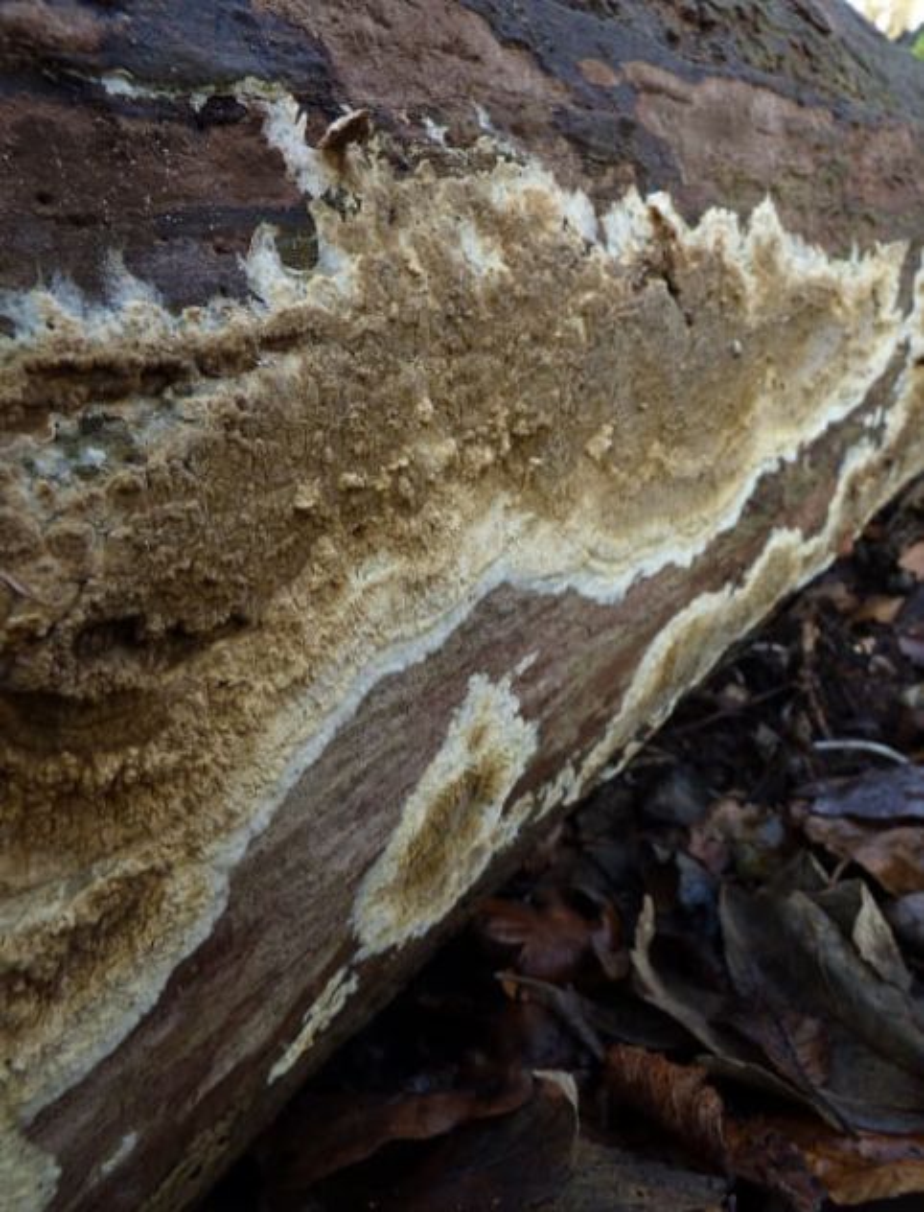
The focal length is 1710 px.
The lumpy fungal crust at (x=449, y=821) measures 2.9 centimetres across.
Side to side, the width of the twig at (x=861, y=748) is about 0.5 centimetres.
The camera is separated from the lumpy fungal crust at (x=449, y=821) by 46.1 centimetres.
